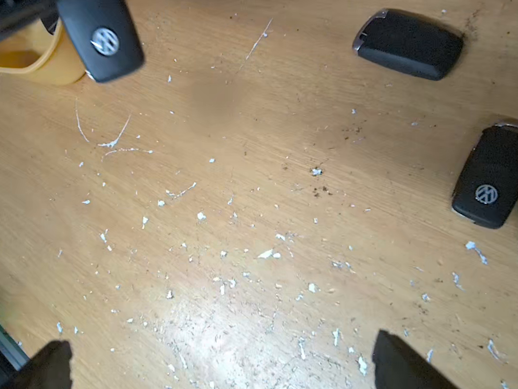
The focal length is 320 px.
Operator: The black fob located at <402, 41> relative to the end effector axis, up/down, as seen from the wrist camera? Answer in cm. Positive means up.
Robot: +6.0
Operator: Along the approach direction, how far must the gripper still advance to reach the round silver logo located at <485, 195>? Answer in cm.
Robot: 12.6
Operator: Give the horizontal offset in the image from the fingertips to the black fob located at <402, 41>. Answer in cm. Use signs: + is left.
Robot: -14.6
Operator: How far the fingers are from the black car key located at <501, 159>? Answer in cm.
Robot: 23.4
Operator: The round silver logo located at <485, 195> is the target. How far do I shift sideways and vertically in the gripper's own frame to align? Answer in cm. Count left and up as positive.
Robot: (-18.1, -2.2)
